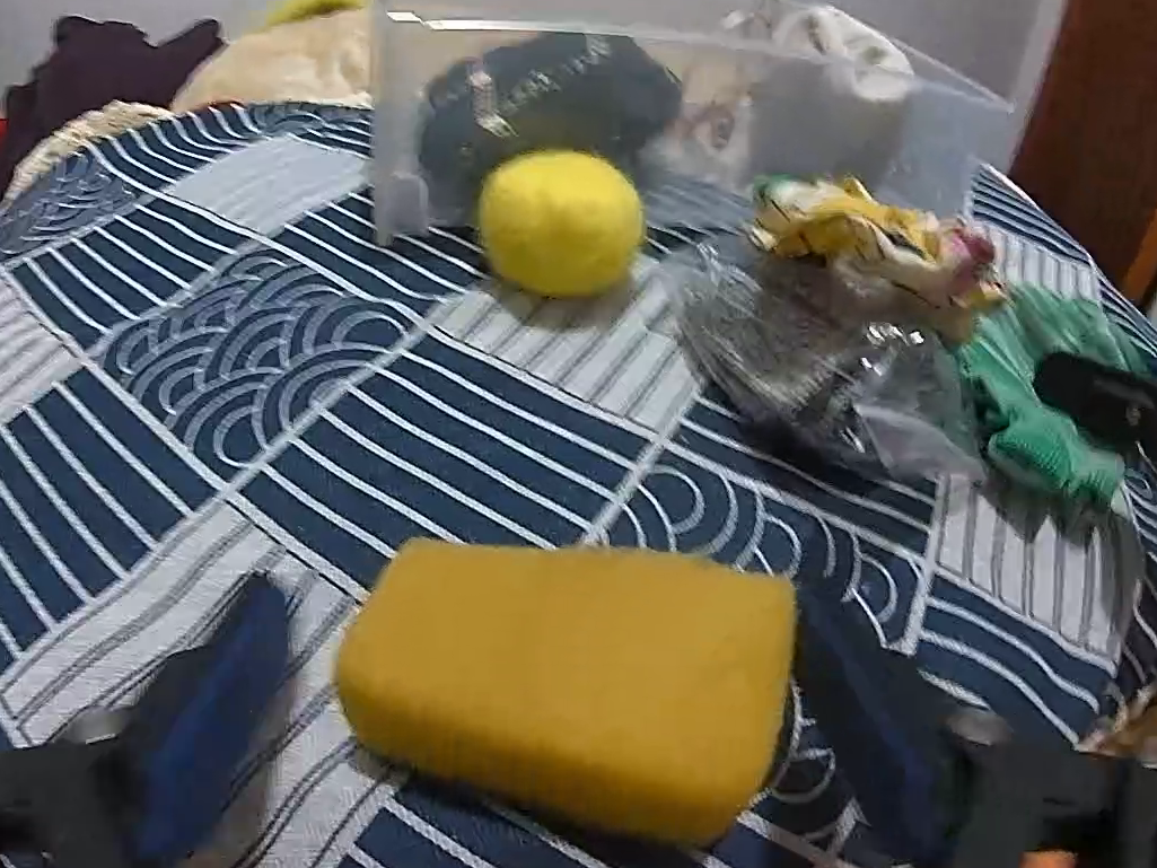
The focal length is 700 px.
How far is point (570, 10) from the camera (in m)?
0.314
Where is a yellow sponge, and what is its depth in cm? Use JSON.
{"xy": [608, 689], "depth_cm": 8.9}
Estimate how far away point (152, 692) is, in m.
0.074
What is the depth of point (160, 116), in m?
0.308
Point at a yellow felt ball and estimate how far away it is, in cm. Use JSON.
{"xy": [559, 219], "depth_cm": 18.2}
